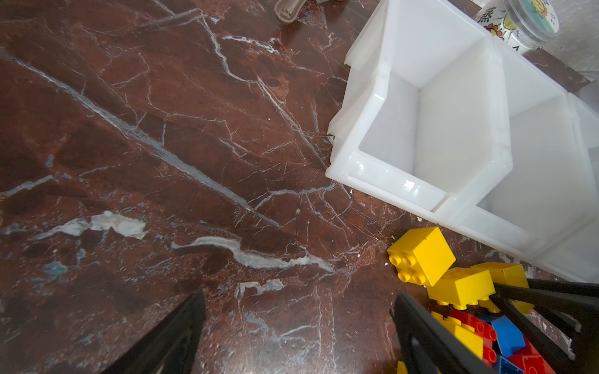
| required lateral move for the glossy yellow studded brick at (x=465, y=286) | right |
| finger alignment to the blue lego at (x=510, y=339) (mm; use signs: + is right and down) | [213, 135] |
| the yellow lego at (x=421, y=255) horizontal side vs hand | right |
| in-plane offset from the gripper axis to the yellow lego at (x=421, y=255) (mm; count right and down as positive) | [105, 41] |
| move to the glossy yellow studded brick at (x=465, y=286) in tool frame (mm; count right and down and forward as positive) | [149, 71, 66] |
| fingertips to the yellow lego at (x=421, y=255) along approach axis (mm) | 72 |
